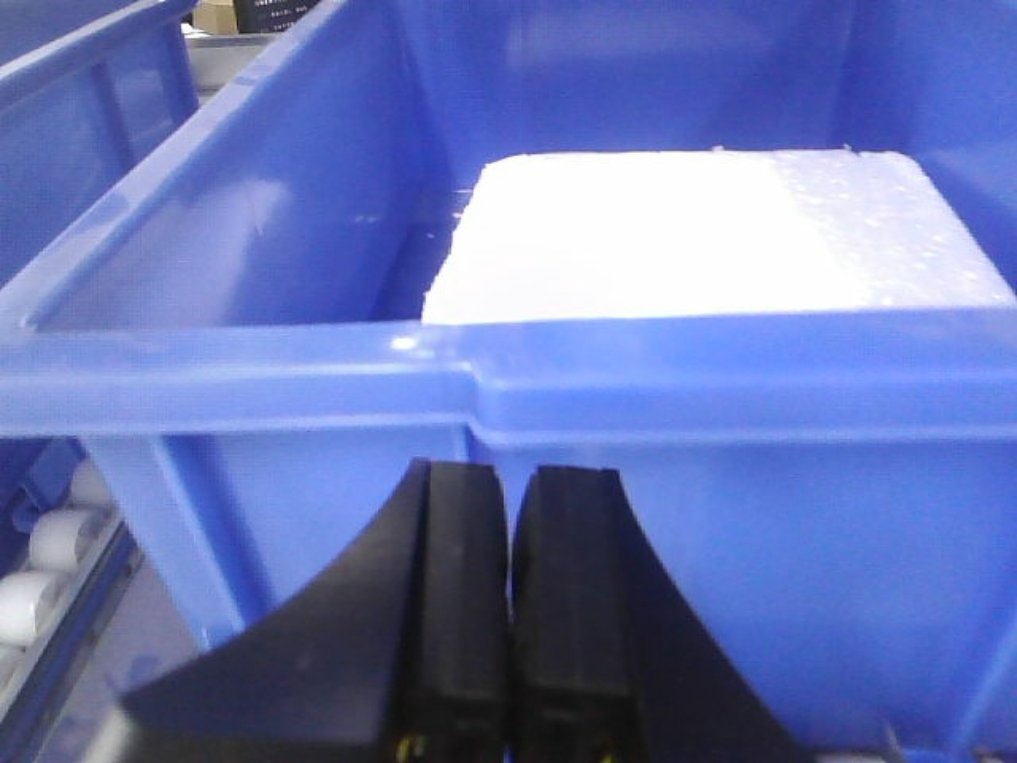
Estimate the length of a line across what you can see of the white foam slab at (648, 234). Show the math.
Actual size ≈ 24.7 cm
Opposite edges: (452, 241), (962, 223)
Apparent size = √((962 − 452)² + (241 − 223)²) = 510 px
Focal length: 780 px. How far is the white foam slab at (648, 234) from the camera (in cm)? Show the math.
Distance = focal length × actual size ÷ apparent size = 780 × 24.7 ÷ 510 = 37.8 cm
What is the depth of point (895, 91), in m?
0.477
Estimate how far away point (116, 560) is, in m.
0.357
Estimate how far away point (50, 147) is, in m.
0.425
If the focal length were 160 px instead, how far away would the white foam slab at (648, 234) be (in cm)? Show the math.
Distance = focal length × actual size ÷ apparent size = 160 × 24.7 ÷ 510 = 7.7 cm
